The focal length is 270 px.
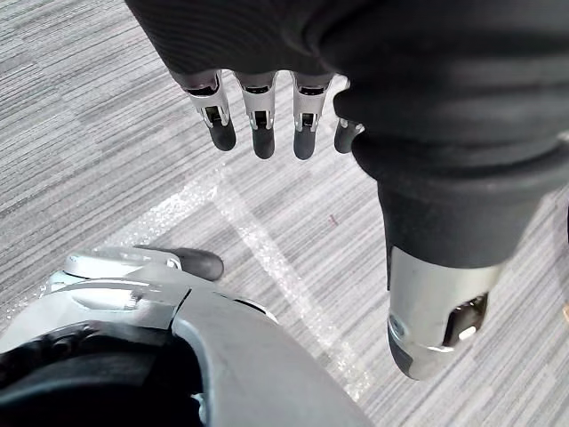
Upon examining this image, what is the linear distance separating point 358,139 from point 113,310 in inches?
7.85

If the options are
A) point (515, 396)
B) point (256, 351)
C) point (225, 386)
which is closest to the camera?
point (225, 386)

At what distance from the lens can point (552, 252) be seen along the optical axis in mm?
840

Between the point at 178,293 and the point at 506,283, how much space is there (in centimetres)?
92.1

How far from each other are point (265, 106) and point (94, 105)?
52.1cm

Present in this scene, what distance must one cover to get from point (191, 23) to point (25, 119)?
61.4 cm

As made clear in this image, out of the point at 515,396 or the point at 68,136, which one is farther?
the point at 515,396

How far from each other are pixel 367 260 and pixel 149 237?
48.4 centimetres

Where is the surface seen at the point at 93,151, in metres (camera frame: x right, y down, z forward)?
(-0.367, -0.130, 0.499)

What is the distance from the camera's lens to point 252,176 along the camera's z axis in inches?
23.06

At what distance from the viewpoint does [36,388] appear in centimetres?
12.6

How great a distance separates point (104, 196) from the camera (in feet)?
1.641

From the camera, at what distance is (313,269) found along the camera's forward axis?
0.619m

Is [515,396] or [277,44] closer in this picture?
[277,44]

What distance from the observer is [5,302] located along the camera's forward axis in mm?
445

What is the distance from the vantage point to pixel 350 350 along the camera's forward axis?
0.635 metres

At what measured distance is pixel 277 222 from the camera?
1.965ft

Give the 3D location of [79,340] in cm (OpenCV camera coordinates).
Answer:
(-12.7, 7.1, 16.1)

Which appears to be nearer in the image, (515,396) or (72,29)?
(72,29)

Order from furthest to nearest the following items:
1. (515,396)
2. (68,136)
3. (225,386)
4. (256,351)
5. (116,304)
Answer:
(515,396) → (68,136) → (116,304) → (256,351) → (225,386)

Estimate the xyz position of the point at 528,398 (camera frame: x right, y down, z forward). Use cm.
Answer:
(70.6, 52.9, 79.3)

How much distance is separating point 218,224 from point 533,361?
1.000 meters

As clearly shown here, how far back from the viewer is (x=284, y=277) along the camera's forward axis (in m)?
0.599
